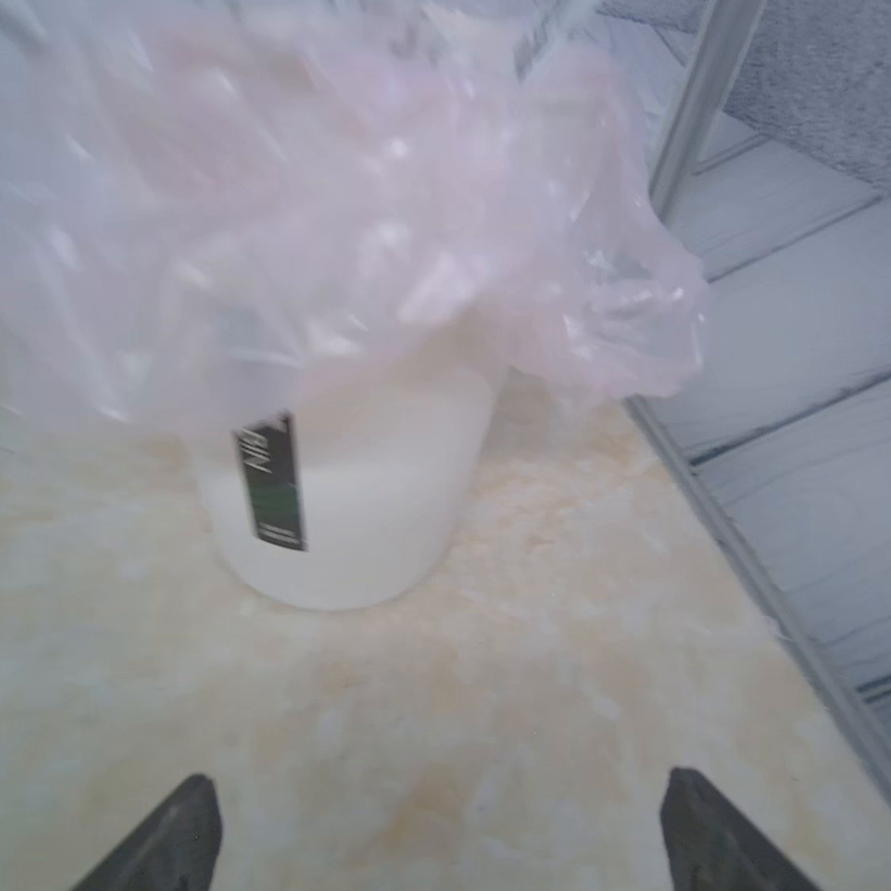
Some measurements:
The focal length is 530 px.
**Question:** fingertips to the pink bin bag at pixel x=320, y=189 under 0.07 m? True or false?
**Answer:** False

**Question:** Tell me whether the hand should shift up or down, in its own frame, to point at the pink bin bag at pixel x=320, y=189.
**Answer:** Up

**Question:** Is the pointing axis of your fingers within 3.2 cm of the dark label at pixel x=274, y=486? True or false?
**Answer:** False

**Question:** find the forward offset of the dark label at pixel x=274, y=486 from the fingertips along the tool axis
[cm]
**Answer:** 12.3 cm

